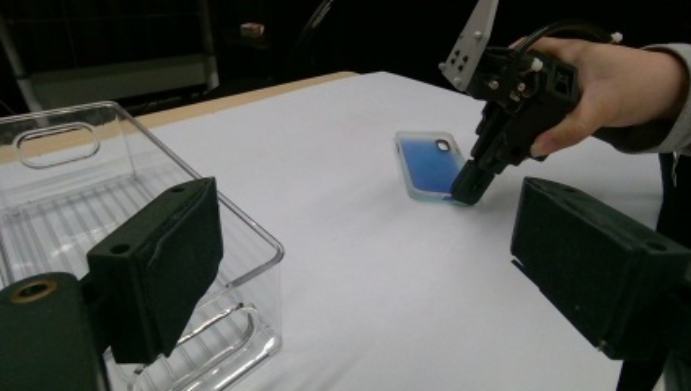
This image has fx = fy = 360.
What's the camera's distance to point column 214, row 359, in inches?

7.1 inches

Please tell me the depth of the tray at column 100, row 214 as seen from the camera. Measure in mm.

292 millimetres

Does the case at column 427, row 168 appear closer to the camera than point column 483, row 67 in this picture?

Nope

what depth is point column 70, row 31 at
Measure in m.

1.482 metres

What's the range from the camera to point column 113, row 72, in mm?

1491 millimetres

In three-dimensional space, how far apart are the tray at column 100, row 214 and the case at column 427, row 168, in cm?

31.8 centimetres

